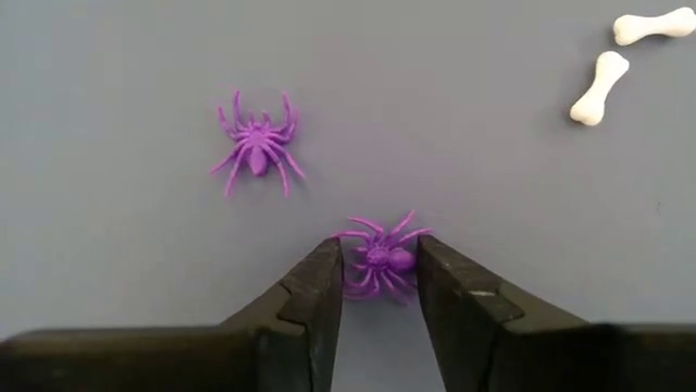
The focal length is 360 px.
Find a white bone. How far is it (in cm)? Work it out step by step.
Position in the image: (612, 64)
Endpoints: (581, 122), (618, 53)
Apparent size = √((618 - 581)² + (122 - 53)²) = 78 px
Actual size ≈ 2.6 cm
Depth = focal length · actual size / apparent size = 360 · 2.6 / 78 = 12.0 cm
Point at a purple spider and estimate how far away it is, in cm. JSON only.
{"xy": [259, 137], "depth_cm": 10.7}
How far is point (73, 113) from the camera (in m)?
0.108
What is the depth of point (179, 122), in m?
0.109
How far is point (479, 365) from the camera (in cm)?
6.9
